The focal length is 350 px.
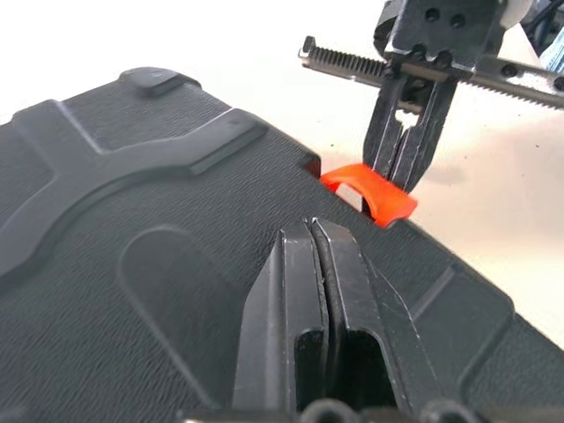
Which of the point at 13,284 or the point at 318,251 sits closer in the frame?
the point at 318,251

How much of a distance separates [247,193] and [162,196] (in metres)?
0.029

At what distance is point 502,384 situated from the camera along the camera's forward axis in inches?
3.75

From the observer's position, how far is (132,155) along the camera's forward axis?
0.430ft

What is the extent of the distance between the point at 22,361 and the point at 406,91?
158mm

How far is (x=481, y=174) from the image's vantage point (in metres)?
0.206

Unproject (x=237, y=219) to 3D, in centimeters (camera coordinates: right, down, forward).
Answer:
(-1.5, 0.2, 11.5)

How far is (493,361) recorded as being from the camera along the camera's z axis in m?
0.098

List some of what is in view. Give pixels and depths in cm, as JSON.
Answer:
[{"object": "latch", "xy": [363, 187], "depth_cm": 12.7}]

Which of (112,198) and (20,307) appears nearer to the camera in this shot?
(20,307)

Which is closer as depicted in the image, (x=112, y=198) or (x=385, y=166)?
(x=112, y=198)

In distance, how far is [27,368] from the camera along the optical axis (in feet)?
0.284

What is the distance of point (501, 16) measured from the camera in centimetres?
12.5

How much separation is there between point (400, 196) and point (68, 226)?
0.113m

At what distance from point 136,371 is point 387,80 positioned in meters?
0.138

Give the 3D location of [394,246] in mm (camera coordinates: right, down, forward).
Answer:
(37, 11, 115)

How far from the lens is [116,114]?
5.98 inches

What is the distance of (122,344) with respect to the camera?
8.8 centimetres
